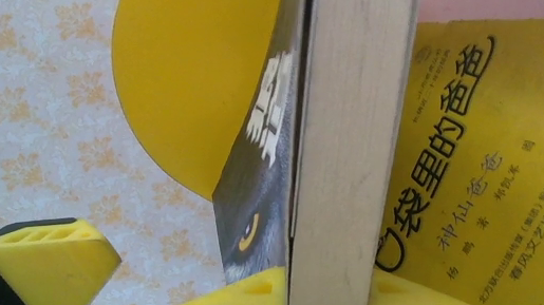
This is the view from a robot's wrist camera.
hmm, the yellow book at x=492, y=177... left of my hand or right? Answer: Right.
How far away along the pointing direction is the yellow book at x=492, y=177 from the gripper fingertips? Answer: 3.7 centimetres.
